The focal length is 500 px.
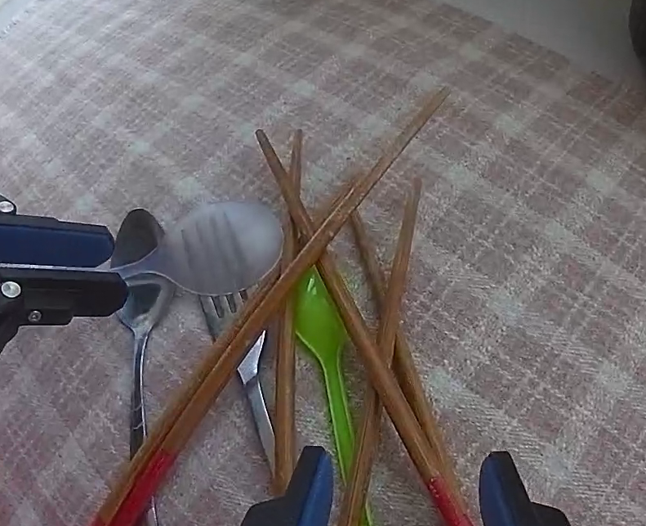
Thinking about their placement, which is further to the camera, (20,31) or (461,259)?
(20,31)

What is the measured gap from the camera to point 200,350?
0.192m

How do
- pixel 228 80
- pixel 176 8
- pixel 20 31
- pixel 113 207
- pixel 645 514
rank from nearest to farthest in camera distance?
1. pixel 645 514
2. pixel 113 207
3. pixel 228 80
4. pixel 176 8
5. pixel 20 31

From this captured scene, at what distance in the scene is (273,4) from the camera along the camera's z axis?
0.983ft

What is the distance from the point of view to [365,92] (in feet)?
0.797

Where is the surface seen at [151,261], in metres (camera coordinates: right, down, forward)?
(-0.072, -0.002, 0.203)

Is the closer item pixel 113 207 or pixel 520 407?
pixel 520 407

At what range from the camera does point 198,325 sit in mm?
198

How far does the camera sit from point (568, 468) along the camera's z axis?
5.73 inches

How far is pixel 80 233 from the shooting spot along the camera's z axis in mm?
180

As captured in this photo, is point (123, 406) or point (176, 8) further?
point (176, 8)

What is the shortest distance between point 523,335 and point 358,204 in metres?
0.086

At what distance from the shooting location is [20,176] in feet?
0.885

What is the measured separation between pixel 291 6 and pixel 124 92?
0.380 ft

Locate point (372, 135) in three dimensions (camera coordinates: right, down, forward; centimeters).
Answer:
(2.2, -5.9, 22.8)

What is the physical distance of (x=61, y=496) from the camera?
6.80 inches

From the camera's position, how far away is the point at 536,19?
26.2cm

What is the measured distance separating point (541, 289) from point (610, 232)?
0.043m

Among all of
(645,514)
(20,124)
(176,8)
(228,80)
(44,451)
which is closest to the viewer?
(645,514)

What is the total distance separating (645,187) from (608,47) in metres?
0.110

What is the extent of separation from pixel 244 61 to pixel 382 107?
92 millimetres

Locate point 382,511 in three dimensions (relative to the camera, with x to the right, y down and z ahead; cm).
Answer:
(1.8, 8.2, 15.2)

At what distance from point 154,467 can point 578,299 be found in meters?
0.172
